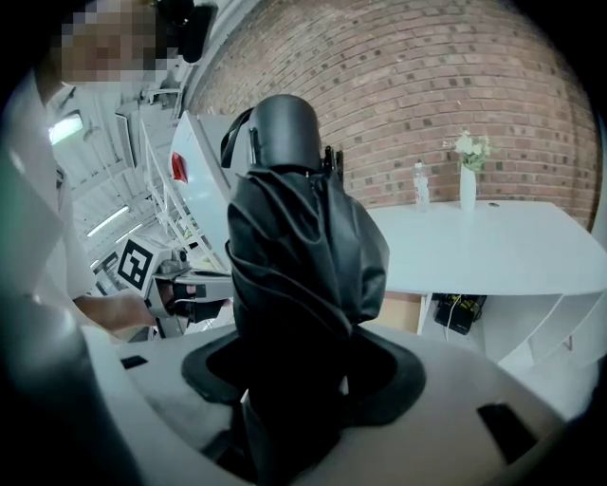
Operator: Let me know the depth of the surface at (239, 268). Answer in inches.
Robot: 2.8
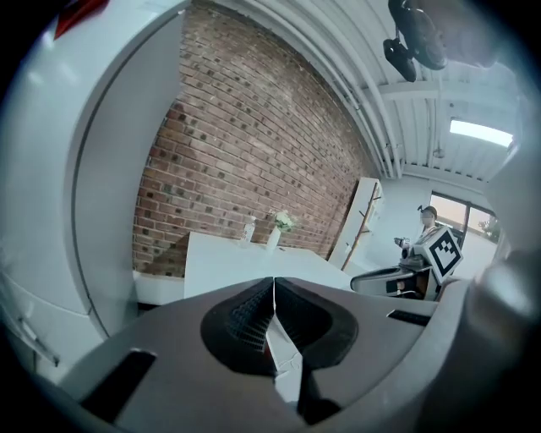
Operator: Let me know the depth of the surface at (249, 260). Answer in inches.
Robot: 27.8
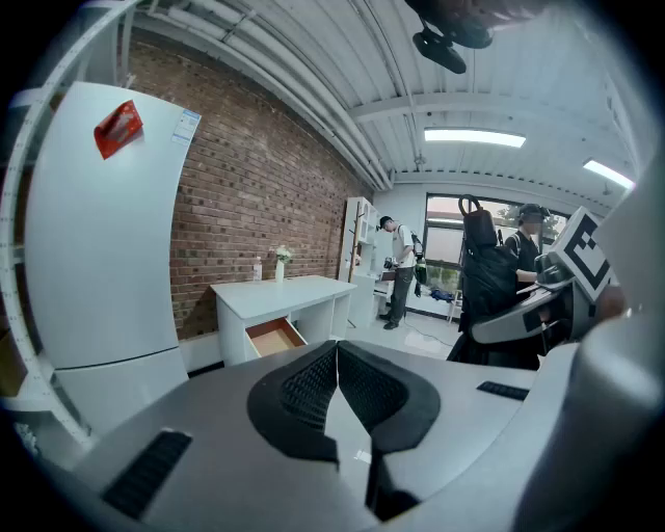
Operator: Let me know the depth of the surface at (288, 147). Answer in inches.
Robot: 51.1
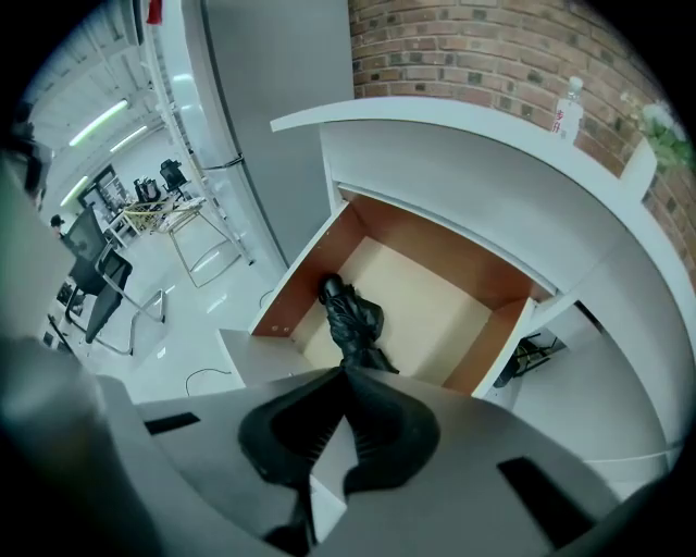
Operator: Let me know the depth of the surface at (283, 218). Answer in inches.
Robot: 21.2
